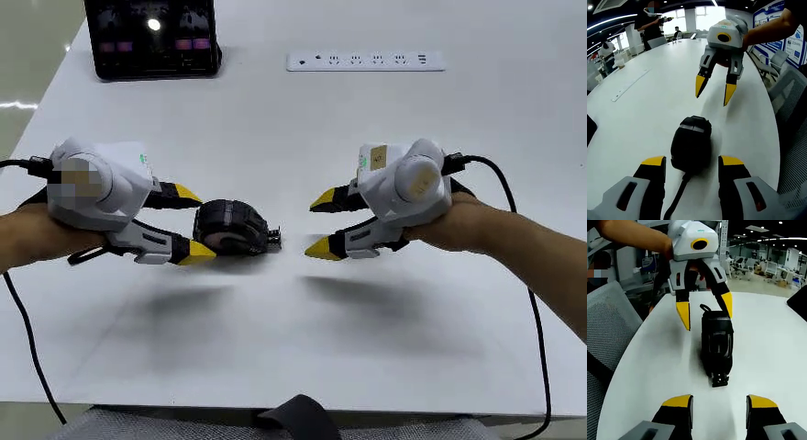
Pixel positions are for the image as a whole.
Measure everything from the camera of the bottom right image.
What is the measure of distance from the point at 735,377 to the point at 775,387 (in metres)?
0.073

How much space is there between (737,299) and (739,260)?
465.0cm

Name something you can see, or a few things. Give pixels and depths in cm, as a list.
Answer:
- tape measure [717,343]: 15.9 cm

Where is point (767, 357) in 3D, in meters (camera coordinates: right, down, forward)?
(0.137, 0.054, 0.208)

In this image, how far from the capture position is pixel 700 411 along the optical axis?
0.464 feet

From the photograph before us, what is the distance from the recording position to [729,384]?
6.78 inches

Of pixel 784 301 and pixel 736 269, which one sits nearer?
pixel 784 301

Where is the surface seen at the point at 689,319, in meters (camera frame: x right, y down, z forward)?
(-0.013, -0.018, 0.206)

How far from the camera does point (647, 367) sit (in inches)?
8.29

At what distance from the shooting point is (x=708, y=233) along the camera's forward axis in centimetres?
15.2

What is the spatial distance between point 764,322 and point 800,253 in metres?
5.716

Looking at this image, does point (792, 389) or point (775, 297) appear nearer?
point (792, 389)

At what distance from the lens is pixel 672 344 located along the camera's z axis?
0.849 feet

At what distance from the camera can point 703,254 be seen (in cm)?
19.3

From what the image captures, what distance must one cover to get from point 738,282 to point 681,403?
370.3cm

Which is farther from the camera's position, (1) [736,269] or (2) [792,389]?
(1) [736,269]

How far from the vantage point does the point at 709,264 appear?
208mm

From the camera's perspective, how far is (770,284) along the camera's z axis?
3.296 meters
